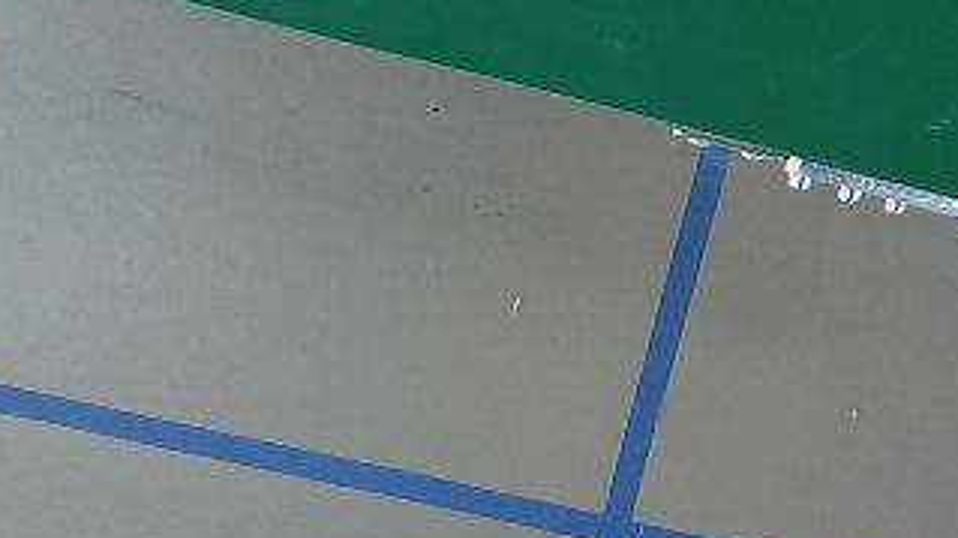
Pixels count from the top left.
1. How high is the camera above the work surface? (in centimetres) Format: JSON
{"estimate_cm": 45.0}
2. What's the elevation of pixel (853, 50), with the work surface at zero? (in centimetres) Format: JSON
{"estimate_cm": 7.1}
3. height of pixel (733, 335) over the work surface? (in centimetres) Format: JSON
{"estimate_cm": 0.0}
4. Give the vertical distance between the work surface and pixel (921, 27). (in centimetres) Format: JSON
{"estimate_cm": 7.0}
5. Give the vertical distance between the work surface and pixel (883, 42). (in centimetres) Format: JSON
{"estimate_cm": 7.1}
